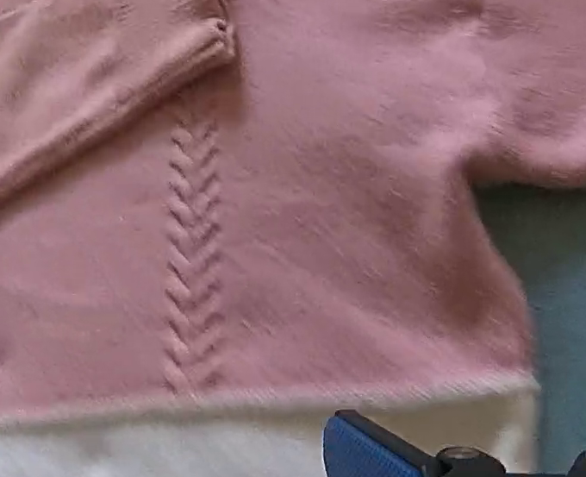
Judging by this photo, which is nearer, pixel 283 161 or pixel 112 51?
pixel 283 161

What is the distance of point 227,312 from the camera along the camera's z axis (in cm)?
21.7

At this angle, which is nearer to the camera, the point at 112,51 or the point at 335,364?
the point at 335,364

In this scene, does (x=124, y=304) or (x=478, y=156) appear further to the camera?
(x=124, y=304)

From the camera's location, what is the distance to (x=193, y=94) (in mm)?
251

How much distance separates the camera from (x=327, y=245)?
0.701 feet

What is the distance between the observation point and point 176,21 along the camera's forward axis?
0.264 metres

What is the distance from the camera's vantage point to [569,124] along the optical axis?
201mm

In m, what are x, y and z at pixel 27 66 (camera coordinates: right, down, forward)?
(-0.126, -0.086, 0.286)

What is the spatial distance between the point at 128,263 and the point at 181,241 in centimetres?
2.3

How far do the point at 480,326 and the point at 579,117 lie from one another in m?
0.080

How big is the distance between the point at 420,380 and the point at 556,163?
0.080m

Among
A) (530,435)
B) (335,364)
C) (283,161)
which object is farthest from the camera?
(283,161)

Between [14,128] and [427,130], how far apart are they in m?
0.187

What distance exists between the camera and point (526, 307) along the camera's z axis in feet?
0.613

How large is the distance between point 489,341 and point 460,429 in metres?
0.027

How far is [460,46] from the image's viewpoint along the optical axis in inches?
8.71

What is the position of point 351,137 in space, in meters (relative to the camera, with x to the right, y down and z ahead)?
(0.021, -0.034, 0.219)

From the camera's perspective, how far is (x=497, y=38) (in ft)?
0.722

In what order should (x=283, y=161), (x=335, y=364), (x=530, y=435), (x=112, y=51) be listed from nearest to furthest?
1. (x=530, y=435)
2. (x=335, y=364)
3. (x=283, y=161)
4. (x=112, y=51)

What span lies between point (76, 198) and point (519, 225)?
0.564ft

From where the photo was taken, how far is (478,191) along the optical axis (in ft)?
0.689

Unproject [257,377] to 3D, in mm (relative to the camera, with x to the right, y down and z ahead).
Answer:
(-11, 45, 206)
